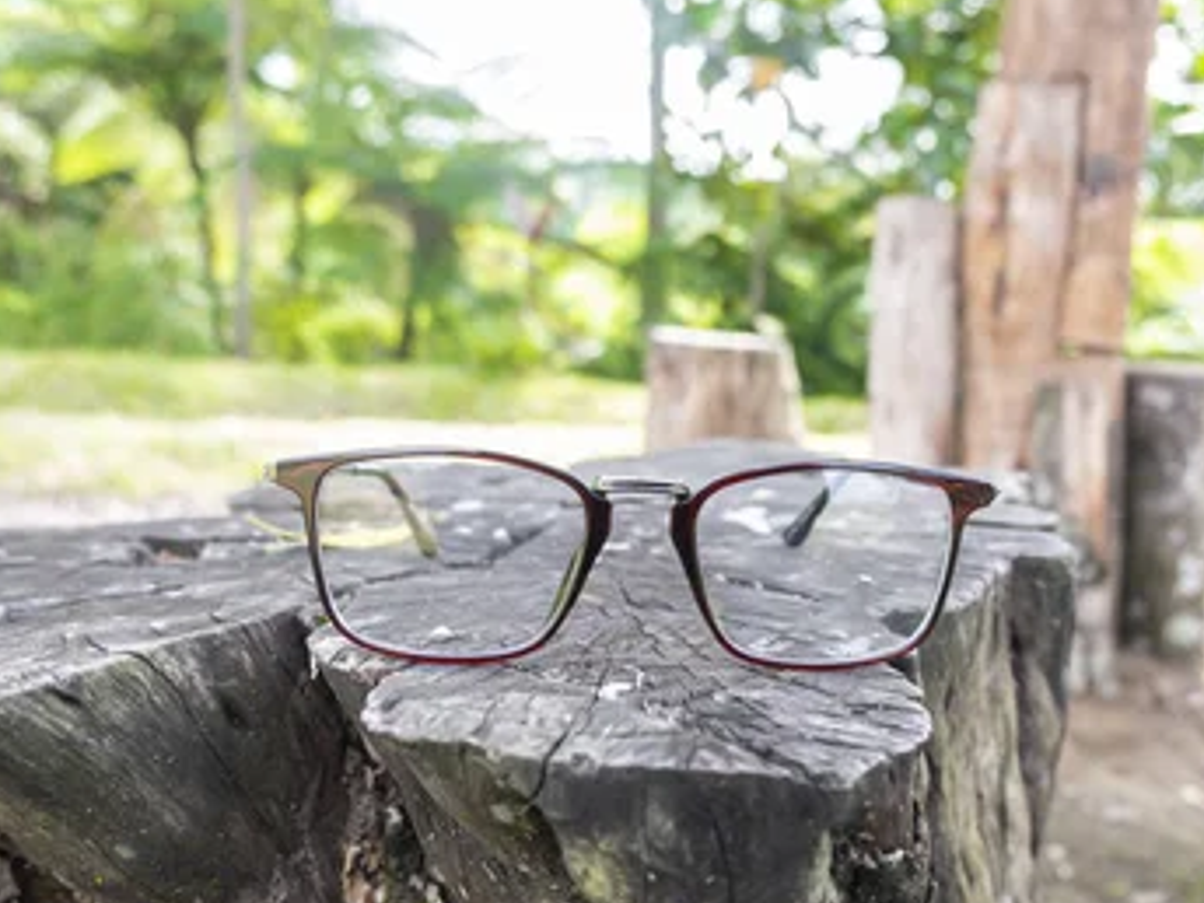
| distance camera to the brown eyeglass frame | 246 millimetres. |
